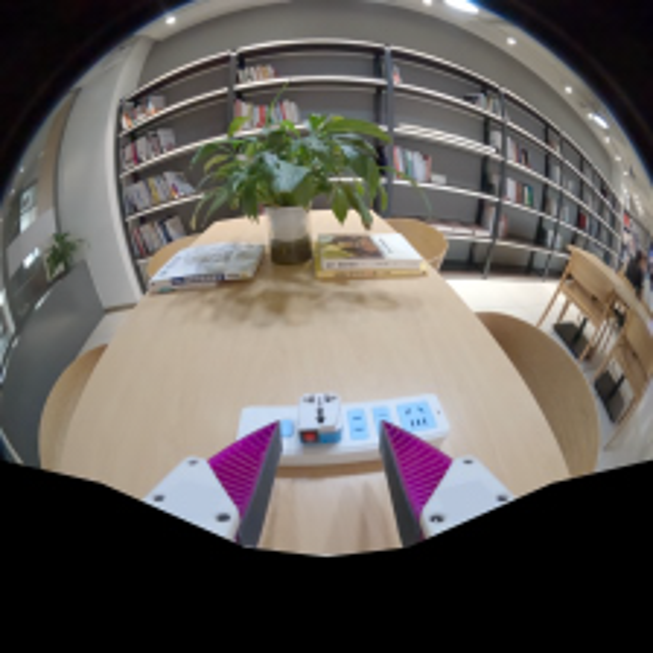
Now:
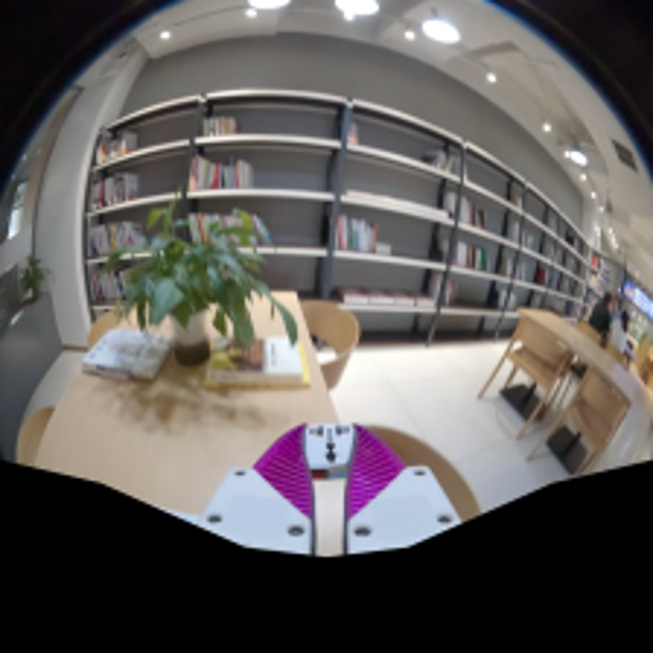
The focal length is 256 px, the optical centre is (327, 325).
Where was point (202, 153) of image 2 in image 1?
[242, 98]
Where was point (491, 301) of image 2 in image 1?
[539, 240]
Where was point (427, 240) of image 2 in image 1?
[477, 174]
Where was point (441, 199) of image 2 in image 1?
[487, 137]
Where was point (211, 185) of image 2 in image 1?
[257, 124]
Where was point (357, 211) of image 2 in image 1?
[410, 143]
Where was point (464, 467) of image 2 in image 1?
hidden
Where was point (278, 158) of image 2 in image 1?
[323, 97]
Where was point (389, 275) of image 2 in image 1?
[444, 206]
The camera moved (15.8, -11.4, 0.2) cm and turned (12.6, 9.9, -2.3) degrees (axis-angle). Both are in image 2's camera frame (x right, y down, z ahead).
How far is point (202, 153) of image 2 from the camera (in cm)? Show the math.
Same point in image 1: (242, 98)
Lens distortion: too large to triangulate
Depth by eye ~ 145.8 cm
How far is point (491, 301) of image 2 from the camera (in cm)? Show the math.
Same point in image 1: (539, 240)
Lens distortion: too large to triangulate
Depth by eye ~ 265.7 cm
